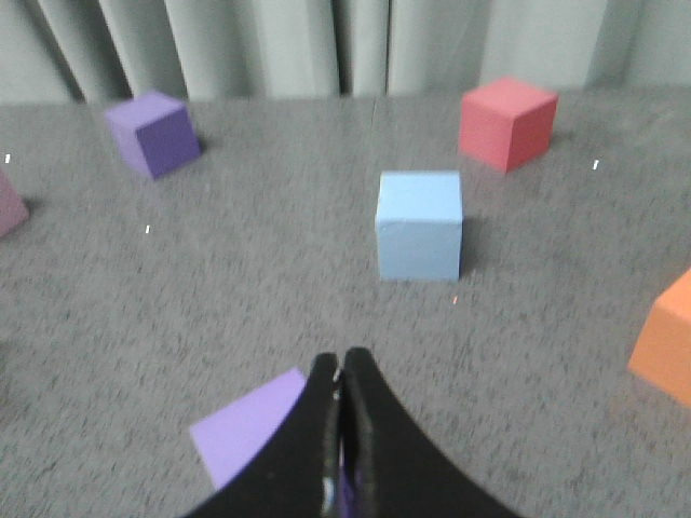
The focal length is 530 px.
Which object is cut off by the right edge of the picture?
An orange block.
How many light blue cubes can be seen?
Just one.
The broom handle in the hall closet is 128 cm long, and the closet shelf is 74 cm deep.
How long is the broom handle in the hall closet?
The broom handle is 128 cm long.
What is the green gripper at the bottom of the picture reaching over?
The gripper is black, not green; it's over a purple block.
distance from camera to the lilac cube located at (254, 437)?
approx. 26 cm
